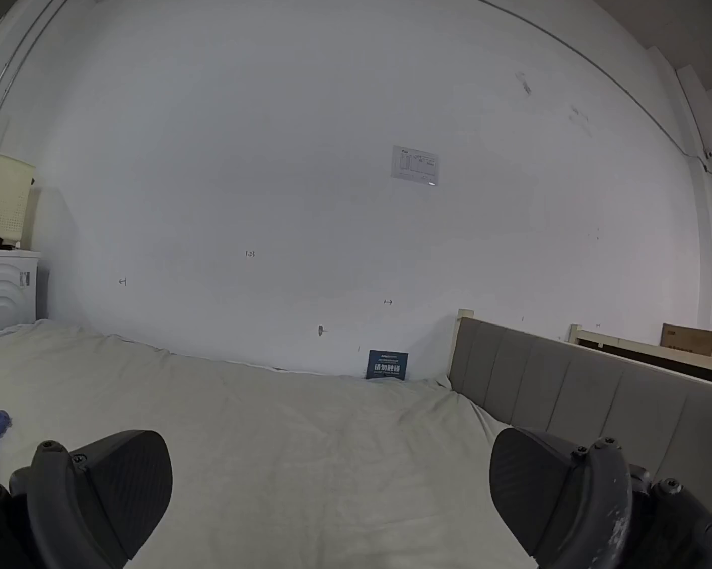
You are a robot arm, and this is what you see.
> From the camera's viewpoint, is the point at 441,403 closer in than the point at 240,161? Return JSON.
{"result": true}
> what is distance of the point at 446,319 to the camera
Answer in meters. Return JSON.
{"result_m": 1.257}
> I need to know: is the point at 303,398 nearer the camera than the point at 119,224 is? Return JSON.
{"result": true}
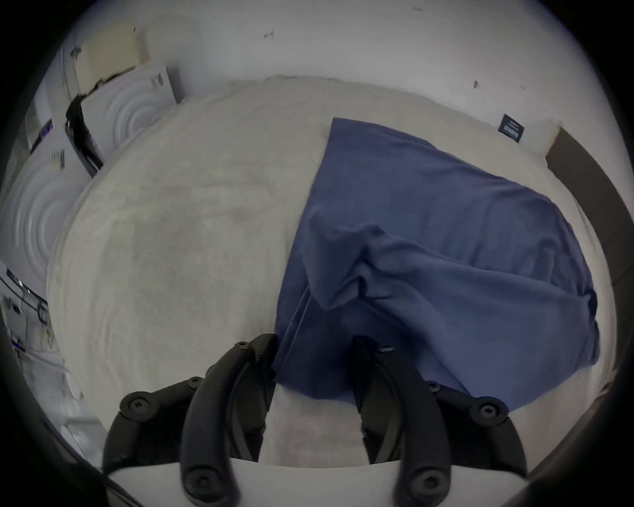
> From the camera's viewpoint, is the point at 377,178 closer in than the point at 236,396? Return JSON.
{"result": false}
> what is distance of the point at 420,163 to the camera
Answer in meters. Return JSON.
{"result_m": 0.202}
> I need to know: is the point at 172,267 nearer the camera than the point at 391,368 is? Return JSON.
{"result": false}
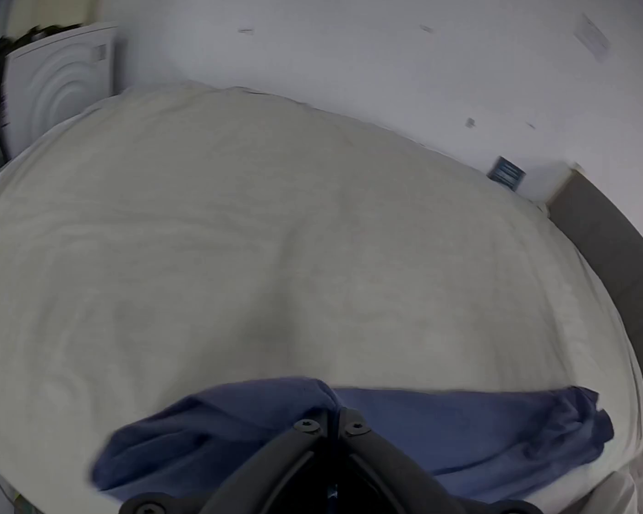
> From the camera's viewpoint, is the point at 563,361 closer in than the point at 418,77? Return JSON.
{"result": true}
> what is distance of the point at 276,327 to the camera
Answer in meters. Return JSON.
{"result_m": 0.257}
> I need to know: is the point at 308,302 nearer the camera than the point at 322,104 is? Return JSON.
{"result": true}
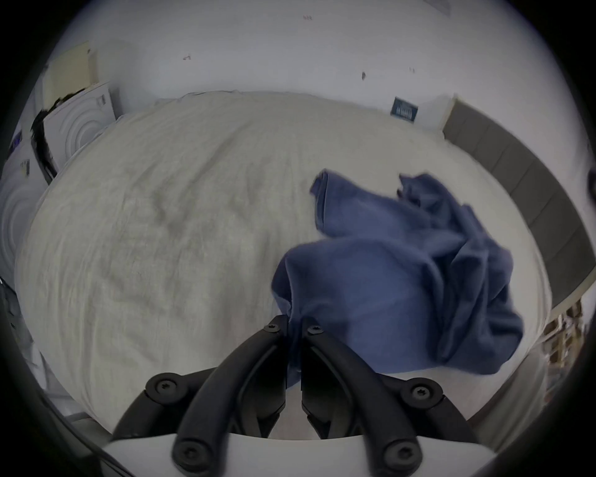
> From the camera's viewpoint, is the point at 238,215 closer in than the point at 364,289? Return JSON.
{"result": false}
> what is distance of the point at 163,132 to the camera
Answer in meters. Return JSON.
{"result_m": 0.282}
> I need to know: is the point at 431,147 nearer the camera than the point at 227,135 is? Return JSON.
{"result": false}
